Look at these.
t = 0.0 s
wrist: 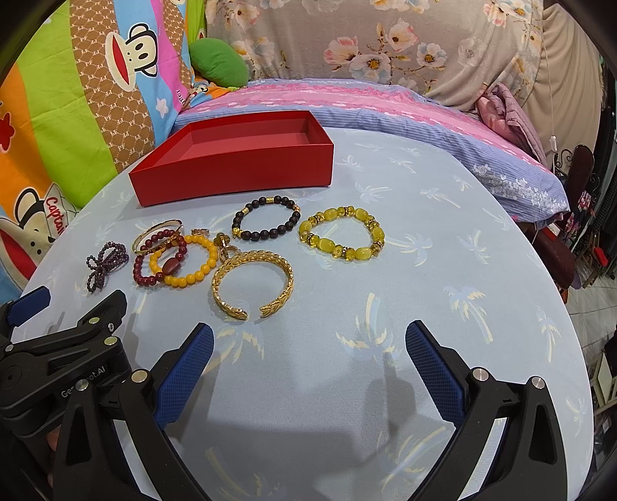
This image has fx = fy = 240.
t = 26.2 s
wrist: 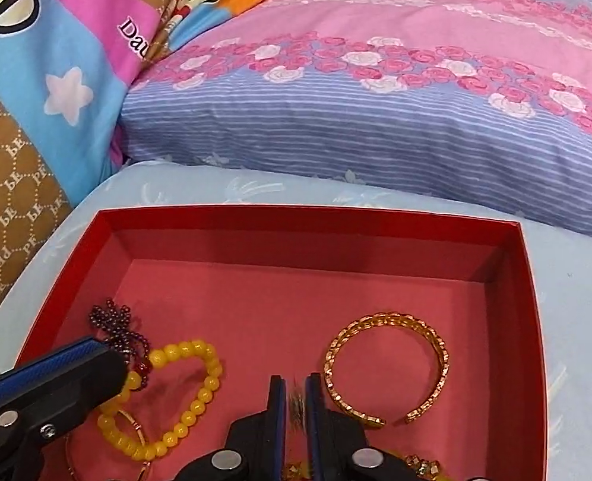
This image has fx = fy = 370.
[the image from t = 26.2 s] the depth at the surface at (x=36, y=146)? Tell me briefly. 27 centimeters.
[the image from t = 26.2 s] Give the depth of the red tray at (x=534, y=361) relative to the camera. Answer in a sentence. The camera is 11 centimeters from the red tray at (x=534, y=361).
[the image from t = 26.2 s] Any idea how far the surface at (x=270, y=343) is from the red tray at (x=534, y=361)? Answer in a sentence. I'd say 13 centimeters.
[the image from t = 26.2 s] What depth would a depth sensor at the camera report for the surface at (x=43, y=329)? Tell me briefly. Maybe 17 centimeters.
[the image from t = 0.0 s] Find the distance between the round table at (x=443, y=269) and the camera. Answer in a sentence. It's about 18 centimeters away.
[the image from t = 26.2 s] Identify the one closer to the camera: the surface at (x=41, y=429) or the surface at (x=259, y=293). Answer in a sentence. The nearer one is the surface at (x=41, y=429).
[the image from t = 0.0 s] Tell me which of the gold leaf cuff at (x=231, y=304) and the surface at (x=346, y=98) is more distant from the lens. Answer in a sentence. The surface at (x=346, y=98) sits farther back.
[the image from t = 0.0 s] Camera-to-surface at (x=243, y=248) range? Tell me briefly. About 20 centimeters from the camera.
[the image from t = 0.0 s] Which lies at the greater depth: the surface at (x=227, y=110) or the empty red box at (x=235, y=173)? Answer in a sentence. That's the surface at (x=227, y=110).
